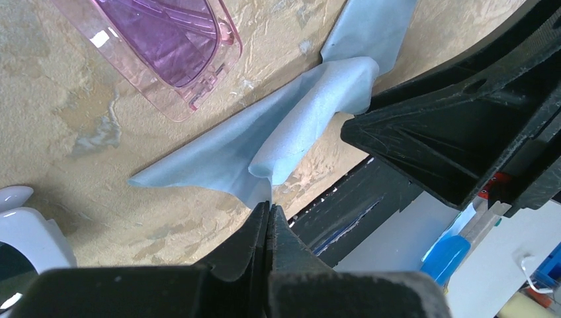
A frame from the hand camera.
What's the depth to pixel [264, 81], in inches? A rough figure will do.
Approximately 6 in

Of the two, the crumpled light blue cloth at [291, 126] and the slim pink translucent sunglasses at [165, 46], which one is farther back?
The crumpled light blue cloth

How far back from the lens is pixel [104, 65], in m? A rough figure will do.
Approximately 0.11 m

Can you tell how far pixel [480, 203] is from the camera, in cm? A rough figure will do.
Approximately 55 cm

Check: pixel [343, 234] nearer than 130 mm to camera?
Nope

